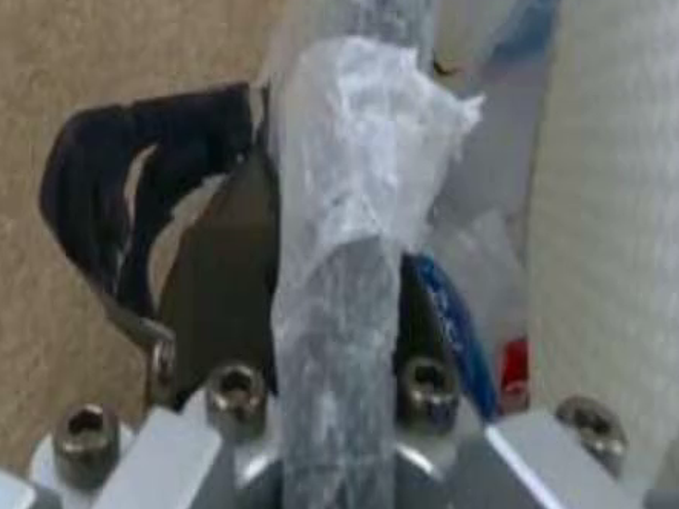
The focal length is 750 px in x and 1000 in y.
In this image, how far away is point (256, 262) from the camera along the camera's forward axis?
120 mm

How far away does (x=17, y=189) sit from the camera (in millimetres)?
353

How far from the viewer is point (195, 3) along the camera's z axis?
416mm

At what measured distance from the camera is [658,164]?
155 mm

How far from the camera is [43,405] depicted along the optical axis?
337 mm
